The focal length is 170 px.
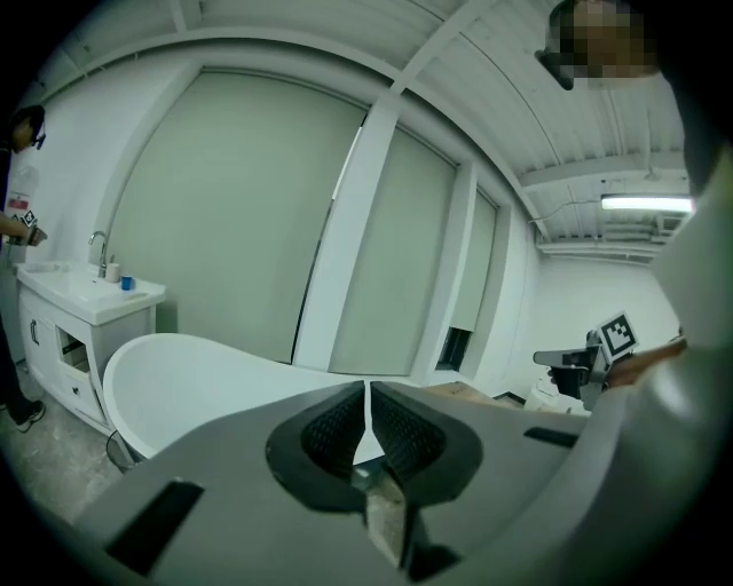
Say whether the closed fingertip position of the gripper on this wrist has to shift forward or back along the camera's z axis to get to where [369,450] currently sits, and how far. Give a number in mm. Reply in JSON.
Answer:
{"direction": "forward", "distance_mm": 418}

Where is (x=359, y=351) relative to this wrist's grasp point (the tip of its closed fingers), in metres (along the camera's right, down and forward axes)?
(-0.064, 0.408, 1.218)

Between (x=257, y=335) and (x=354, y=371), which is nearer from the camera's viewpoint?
(x=257, y=335)

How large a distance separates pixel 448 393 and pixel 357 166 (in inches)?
68.57

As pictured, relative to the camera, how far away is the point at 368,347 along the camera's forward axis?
135.9 cm

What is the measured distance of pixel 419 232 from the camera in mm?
1451

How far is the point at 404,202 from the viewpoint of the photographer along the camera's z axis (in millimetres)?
1346

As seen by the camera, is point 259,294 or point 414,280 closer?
point 259,294

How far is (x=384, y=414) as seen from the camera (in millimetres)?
89

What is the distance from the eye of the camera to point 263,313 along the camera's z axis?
104.0cm

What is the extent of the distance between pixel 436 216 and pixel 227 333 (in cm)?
196.2

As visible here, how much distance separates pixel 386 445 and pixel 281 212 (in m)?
1.25

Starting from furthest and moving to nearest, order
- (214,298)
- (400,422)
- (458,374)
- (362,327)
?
(458,374) → (362,327) → (214,298) → (400,422)

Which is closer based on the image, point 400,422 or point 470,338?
point 400,422

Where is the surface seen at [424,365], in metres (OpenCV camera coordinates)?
(0.539, 0.671, 1.500)

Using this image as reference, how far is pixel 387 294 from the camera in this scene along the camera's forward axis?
1.38 m

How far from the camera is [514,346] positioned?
237.3 centimetres

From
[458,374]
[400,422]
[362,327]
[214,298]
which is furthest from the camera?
[458,374]

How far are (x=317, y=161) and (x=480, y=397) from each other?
2177 millimetres

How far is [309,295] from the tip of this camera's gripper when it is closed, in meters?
0.97

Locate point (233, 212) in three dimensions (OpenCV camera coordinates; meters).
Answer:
(-0.839, -0.514, 0.881)

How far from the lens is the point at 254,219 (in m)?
0.94

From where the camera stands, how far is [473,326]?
212.7 centimetres

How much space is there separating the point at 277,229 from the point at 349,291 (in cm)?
64.2

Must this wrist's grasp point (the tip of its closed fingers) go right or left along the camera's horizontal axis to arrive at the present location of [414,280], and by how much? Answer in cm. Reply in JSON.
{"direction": "right", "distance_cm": 41.1}

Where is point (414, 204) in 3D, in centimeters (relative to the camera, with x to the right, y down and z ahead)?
(41.7, -78.0, 139.0)

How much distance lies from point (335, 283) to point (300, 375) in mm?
617
